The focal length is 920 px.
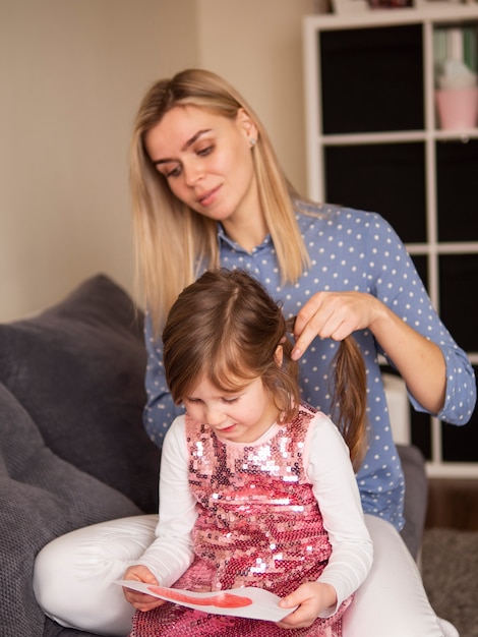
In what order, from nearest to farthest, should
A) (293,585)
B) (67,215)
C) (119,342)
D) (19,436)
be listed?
(293,585)
(19,436)
(119,342)
(67,215)

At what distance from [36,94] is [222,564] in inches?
58.9

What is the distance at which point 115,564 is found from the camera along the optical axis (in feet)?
4.70

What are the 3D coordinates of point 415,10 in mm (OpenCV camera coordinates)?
(647, -1128, 3381)

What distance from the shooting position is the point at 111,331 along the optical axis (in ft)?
7.39

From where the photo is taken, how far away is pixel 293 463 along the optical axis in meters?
1.39

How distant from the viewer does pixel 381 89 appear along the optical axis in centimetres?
348

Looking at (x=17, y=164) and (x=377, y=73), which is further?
(x=377, y=73)

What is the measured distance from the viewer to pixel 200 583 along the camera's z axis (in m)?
1.39

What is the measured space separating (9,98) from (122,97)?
0.92 m

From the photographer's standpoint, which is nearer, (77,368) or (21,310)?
(77,368)

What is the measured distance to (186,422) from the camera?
1.49 meters

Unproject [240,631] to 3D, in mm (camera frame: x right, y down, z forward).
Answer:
(2, 427, 1259)

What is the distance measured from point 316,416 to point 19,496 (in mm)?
490

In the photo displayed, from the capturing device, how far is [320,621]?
1.27m

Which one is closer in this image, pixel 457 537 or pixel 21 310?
pixel 21 310

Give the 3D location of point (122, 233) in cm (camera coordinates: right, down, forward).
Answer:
(-41, -30, 323)

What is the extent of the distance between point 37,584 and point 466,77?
271 centimetres

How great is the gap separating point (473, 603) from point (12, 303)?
1409mm

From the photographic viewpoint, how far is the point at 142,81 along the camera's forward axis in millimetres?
3320

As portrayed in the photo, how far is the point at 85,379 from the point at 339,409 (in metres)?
0.61

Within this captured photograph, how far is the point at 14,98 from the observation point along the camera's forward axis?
7.52 ft

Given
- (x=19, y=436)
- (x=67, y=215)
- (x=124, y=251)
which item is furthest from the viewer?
(x=124, y=251)
